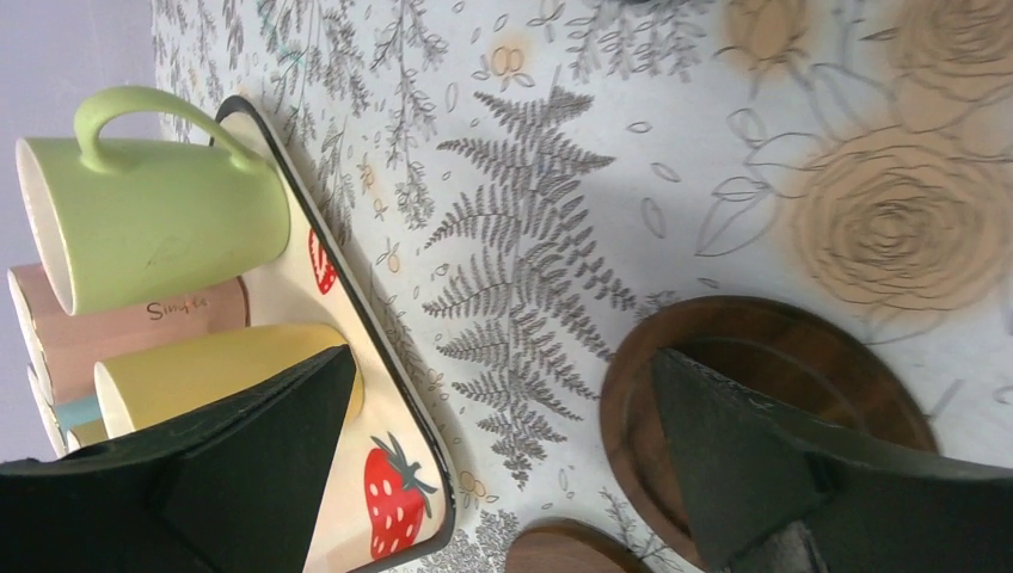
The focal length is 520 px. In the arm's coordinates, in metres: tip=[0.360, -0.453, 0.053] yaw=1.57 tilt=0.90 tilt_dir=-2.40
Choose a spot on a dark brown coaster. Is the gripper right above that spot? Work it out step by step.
Dark brown coaster: pixel (757, 339)
Where the gripper would land: (576, 323)
Error right in the picture ≈ 0.060 m
Error up in the picture ≈ 0.009 m (as if seen from straight overhead; perspective puts the point's pixel below the landing spot)
Picture right, in the arm's axes = (cos(yaw), sin(yaw)) = (cos(1.57), sin(1.57)) = (0.001, 1.000)
Picture up, in the arm's axes = (-sin(yaw), cos(yaw)) = (-1.000, 0.001)
Move = error right × picture right + error up × picture up = 0.060 × (0.001, 1.000) + 0.009 × (-1.000, 0.001) = (-0.009, 0.060) m
New position = tip + move = (0.360, -0.453) + (-0.009, 0.060) = (0.351, -0.393) m
Length of the move = √((-0.009)² + 0.060²) = 0.061 m
Lined up (within 0.02 m)? 0.061 ≥ 0.02, so no
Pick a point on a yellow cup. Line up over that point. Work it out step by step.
Yellow cup: pixel (157, 382)
Where the gripper would land: (576, 323)
Error right in the picture ≈ -0.142 m
Error up in the picture ≈ -0.033 m
Picture right, in the arm's axes = (cos(yaw), sin(yaw)) = (cos(1.57), sin(1.57)) = (0.001, 1.000)
Picture up, in the arm's axes = (-sin(yaw), cos(yaw)) = (-1.000, 0.001)
Move = error right × picture right + error up × picture up = -0.142 × (0.001, 1.000) + (-0.033) × (-1.000, 0.001) = (0.033, -0.142) m
New position = tip + move = (0.360, -0.453) + (0.033, -0.142) = (0.393, -0.595) m
Length of the move = √(0.033² + (-0.142)²) = 0.146 m
Lined up already (within 0.02 m)? 0.146 ≥ 0.02, so no
